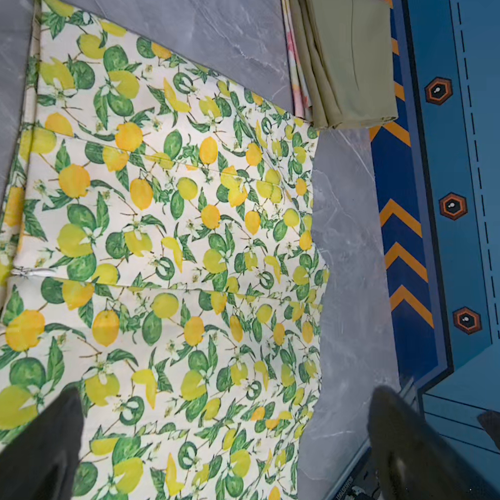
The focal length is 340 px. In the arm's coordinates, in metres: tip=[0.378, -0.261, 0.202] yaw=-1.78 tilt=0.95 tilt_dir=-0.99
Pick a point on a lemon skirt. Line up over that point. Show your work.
Lemon skirt: pixel (157, 275)
Going straight down, the gripper lands at: (27, 328)
Error right in the picture ≈ 0.098 m
Error up in the picture ≈ 0.029 m
Picture right, in the arm's axes = (cos(yaw), sin(yaw)) = (cos(-1.78), sin(-1.78)) = (-0.208, -0.978)
Picture up, in the arm's axes = (-sin(yaw), cos(yaw)) = (0.978, -0.208)
Move = error right · picture right + error up · picture up = 0.098 · (-0.208, -0.978) + 0.029 · (0.978, -0.208) = (0.008, -0.102) m
Goal = tip + move = (0.378, -0.261) + (0.008, -0.102) = (0.386, -0.363) m
Length of the move = √(0.008² + (-0.102)²) = 0.102 m
Lined up before moving (within 0.02 m)? 0.102 ≥ 0.02, so no
